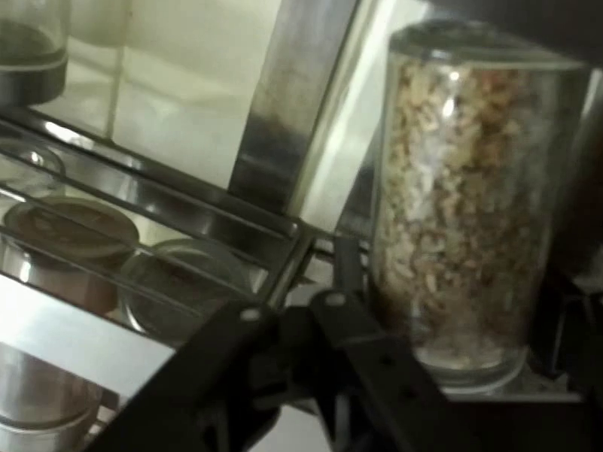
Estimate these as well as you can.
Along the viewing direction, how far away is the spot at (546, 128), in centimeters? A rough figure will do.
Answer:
11 cm
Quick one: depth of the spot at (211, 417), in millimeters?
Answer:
94 mm
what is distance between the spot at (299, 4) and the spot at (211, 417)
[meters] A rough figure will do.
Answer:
0.13 m
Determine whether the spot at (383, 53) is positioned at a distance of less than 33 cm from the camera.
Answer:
yes
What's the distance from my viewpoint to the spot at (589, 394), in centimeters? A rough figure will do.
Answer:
9 cm
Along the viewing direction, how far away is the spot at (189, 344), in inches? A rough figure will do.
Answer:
4 in
